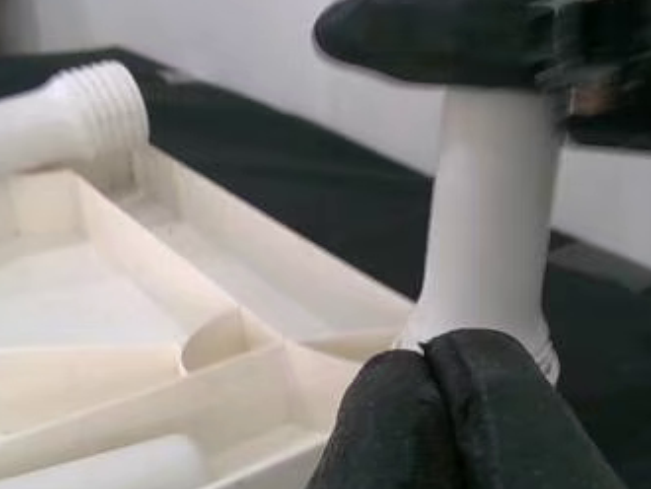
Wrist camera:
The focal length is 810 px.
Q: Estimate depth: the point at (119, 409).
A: About 24.3 cm.
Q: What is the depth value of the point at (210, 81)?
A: About 80.8 cm.
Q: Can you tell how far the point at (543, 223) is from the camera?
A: About 22.7 cm.
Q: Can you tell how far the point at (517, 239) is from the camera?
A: About 22.4 cm.
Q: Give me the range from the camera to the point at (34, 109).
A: About 43.5 cm.
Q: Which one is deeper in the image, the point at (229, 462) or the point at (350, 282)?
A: The point at (350, 282).
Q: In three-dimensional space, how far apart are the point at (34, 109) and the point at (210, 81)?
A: About 38.5 cm.
